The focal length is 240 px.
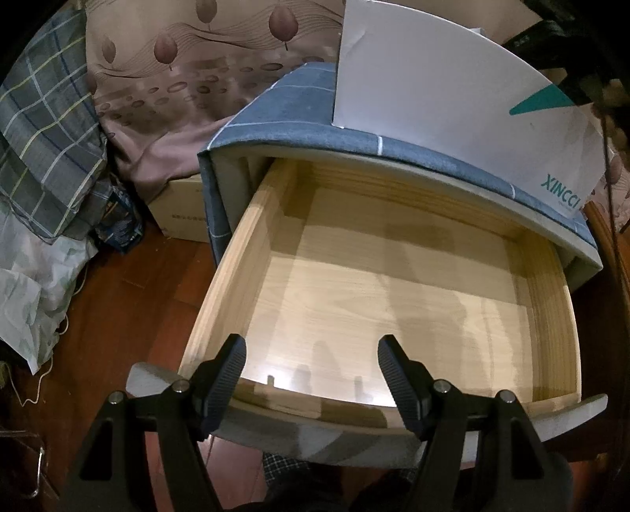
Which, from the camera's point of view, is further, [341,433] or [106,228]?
[106,228]

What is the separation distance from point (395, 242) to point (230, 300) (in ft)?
0.73

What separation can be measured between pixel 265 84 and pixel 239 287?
19.65 inches

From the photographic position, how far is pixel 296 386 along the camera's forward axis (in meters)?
0.21

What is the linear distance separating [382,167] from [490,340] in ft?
0.83

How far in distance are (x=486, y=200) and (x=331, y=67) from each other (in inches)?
14.54

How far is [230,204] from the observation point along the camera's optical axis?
0.24m

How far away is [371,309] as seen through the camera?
258 millimetres

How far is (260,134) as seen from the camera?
0.531ft

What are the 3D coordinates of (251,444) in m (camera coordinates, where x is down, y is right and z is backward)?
(0.085, -0.029, -0.094)

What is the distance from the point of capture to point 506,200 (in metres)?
0.16

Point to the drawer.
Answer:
[252, 252]

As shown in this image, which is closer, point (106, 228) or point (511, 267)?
point (511, 267)

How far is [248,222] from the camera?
21.1 centimetres

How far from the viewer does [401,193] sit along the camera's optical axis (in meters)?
0.33

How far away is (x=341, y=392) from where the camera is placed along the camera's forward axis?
21.3 centimetres

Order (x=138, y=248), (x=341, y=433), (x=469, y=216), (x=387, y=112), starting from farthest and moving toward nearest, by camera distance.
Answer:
(x=138, y=248) > (x=469, y=216) > (x=387, y=112) > (x=341, y=433)

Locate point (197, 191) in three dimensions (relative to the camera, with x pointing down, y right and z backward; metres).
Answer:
(-0.187, -0.267, -0.504)
